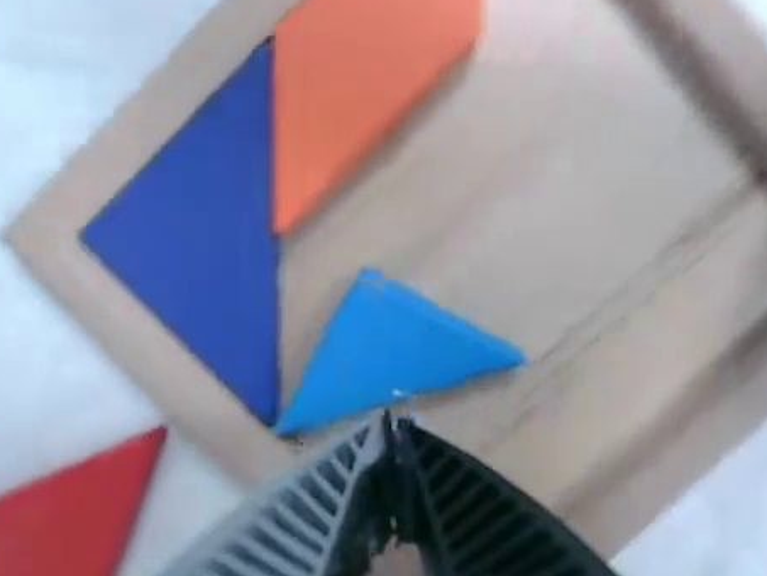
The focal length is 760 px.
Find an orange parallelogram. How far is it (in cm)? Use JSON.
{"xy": [369, 34], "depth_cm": 13.0}
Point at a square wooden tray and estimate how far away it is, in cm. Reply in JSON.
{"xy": [691, 44], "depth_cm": 13.7}
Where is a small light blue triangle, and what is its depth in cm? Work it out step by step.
Position in the image: (397, 344)
Edge pixels: (364, 272), (402, 400)
Apparent size = √((402 - 364)² + (400 - 272)²) = 134 px
Actual size ≈ 2.5 cm
Distance = focal length × actual size / apparent size = 760 × 2.5 / 134 = 14.2 cm
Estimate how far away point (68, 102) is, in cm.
14.1
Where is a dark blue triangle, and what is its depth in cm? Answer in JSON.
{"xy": [200, 239], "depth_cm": 13.7}
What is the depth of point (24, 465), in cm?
15.0
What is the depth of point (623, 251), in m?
0.143
